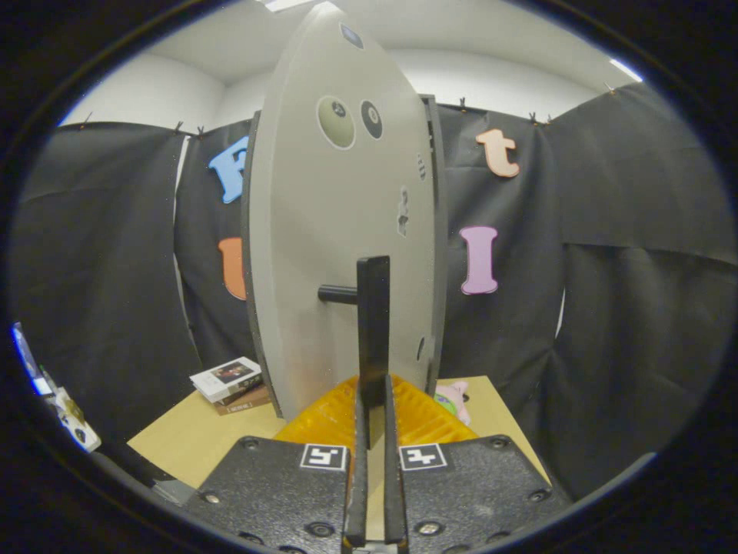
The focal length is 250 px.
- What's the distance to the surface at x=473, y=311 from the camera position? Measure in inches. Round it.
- It's about 37 inches away.
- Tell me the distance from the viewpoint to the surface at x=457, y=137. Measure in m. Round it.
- Roughly 0.84 meters.
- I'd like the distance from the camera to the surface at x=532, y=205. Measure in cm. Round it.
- Roughly 83 centimeters.
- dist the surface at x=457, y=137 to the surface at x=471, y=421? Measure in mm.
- Around 1229 millimeters, point to point.
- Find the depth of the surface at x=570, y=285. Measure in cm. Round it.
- It's about 78 centimeters away.
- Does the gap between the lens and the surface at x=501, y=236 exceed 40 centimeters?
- yes
